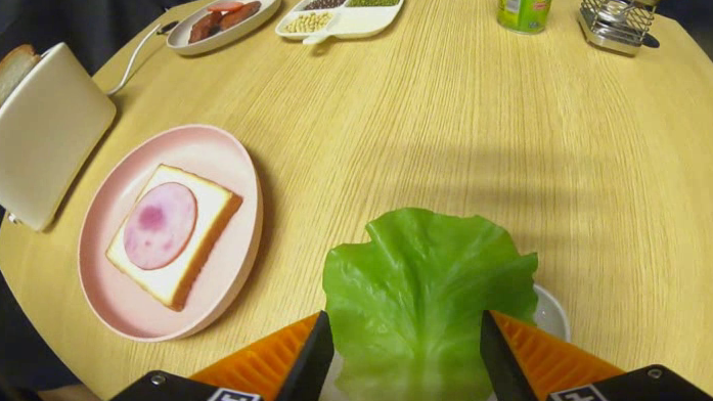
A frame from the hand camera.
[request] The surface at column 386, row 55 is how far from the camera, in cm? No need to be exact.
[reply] Roughly 32 centimeters.
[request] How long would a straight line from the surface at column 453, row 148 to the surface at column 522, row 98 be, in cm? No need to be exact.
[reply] Roughly 9 centimeters.
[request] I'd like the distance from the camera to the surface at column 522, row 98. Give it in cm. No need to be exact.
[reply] Roughly 26 centimeters.
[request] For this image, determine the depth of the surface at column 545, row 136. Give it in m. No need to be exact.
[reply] Roughly 0.23 meters.
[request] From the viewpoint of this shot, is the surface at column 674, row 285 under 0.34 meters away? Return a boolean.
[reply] True
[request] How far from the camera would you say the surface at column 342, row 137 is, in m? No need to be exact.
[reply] Roughly 0.28 meters.
